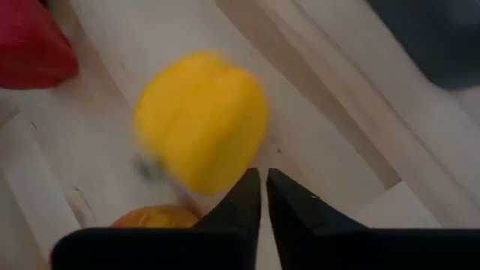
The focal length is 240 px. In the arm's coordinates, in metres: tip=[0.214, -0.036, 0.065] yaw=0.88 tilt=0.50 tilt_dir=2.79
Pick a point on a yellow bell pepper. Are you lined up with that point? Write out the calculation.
Yellow bell pepper: pixel (200, 112)
Going straight down, the gripper lands at: (275, 172)
Offset right in the picture ~ -0.033 m
Offset up in the picture ~ 0.032 m
Picture right, in the arm's axes = (cos(yaw), sin(yaw)) = (cos(0.88), sin(0.88)) = (0.637, 0.771)
Picture up, in the arm's axes = (-sin(yaw), cos(yaw)) = (-0.771, 0.637)
Move = offset right * picture right + offset up * picture up = -0.033 * (0.637, 0.771) + 0.032 * (-0.771, 0.637) = (-0.046, -0.005) m
New position = tip + move = (0.214, -0.036) + (-0.046, -0.005) = (0.168, -0.041) m
Length of the move = sqrt((-0.046)**2 + (-0.005)**2) = 0.046 m
Lined up (within 0.02 m)? 0.046 >= 0.02, so no
